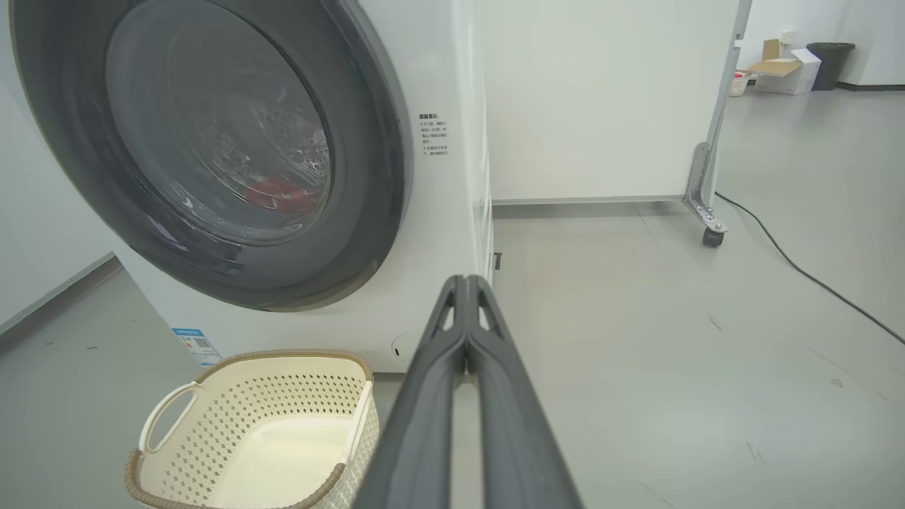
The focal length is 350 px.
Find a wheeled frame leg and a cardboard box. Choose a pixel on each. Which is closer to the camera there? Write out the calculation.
Wheeled frame leg: pixel (693, 200), depth ~ 93.0 cm
Cardboard box: pixel (787, 75), depth ~ 191.8 cm
Depths: 93.0 < 191.8
Answer: wheeled frame leg
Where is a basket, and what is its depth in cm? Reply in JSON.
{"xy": [269, 442], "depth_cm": 53.1}
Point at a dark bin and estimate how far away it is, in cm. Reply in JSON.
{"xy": [831, 51], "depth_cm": 186.2}
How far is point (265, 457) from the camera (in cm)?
51.2
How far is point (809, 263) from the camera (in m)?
0.756
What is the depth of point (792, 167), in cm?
115.3
